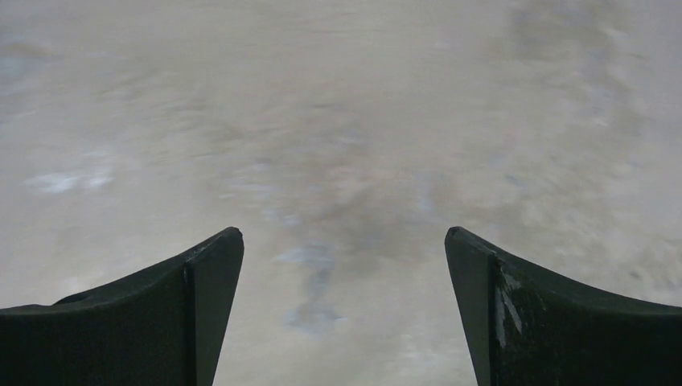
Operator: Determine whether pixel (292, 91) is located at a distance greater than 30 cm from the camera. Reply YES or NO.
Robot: NO
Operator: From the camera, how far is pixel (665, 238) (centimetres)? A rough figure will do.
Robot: 23 cm
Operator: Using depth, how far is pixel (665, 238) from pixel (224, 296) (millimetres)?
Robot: 282 mm
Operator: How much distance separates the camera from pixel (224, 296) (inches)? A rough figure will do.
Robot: 5 in
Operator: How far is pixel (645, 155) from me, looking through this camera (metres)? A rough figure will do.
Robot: 0.24 m
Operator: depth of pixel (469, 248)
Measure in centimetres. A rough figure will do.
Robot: 12 cm
